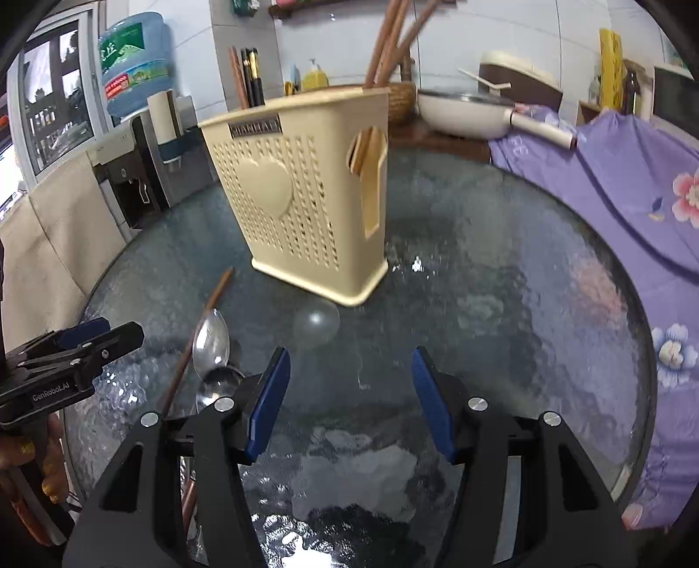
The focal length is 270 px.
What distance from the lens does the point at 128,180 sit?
652mm

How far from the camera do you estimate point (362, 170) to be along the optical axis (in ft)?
0.521

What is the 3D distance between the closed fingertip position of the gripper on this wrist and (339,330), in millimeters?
76

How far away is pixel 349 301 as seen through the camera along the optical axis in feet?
0.718

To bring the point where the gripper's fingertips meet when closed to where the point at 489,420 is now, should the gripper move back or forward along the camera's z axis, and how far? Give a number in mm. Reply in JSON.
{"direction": "back", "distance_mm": 64}

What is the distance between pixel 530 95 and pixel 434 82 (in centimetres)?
40.2

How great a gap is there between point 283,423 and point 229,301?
0.135m

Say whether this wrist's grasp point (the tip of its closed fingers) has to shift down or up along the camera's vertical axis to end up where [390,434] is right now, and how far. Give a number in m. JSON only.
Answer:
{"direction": "down", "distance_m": 0.055}

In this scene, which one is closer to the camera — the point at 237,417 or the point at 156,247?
the point at 237,417

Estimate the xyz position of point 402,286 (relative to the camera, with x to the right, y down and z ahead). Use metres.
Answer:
(0.046, 0.004, 0.232)

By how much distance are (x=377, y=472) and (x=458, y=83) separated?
1169mm

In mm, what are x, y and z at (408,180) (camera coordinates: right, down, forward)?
(96, -164, 406)

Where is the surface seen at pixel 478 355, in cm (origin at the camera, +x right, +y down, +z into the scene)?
(9.3, 5.3, 17.3)

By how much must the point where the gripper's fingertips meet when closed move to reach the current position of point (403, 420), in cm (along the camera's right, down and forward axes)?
(3.2, 4.9, 1.8)

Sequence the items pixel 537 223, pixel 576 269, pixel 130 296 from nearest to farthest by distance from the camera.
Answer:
pixel 576 269 < pixel 130 296 < pixel 537 223

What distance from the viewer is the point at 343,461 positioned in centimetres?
13.2

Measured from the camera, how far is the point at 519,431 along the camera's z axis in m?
0.063

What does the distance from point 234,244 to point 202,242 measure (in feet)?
0.201

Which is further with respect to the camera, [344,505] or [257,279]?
[257,279]

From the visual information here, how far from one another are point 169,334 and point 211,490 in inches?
8.84

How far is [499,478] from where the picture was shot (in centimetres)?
4.4

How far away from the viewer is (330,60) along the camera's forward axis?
83.4 cm

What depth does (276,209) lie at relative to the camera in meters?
0.188

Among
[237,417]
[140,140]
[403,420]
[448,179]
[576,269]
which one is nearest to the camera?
[237,417]

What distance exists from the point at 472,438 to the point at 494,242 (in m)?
0.256

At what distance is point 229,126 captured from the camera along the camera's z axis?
0.153m

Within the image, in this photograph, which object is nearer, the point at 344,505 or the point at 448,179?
the point at 344,505
